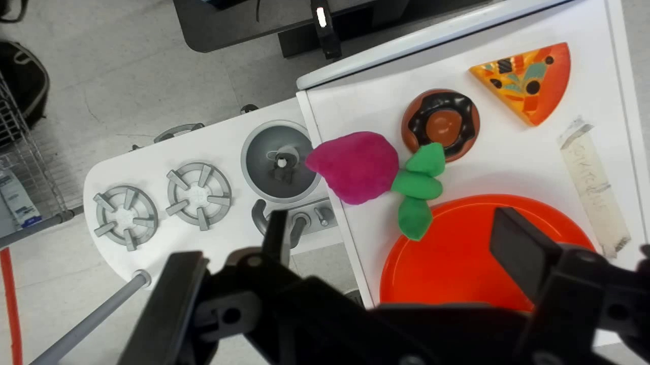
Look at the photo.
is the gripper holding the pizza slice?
no, it's lying on the white surface
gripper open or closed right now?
open
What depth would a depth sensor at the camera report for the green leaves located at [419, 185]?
about 30.1 cm
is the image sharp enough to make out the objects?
yes, fairly clear and evenly lit
